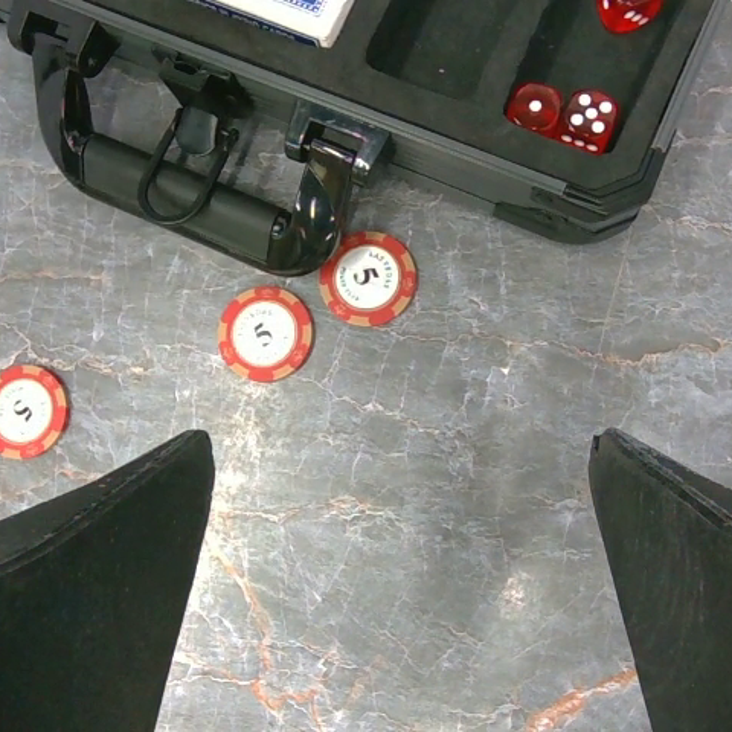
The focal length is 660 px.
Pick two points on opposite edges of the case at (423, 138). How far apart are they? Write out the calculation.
True size ~ 24.1 cm
Edges: (44, 138), (671, 138)
Size in pixels = 671 - 44 = 627 px
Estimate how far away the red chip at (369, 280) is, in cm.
26.9
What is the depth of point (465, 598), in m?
0.25
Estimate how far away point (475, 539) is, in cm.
25.6
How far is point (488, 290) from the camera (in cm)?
26.8
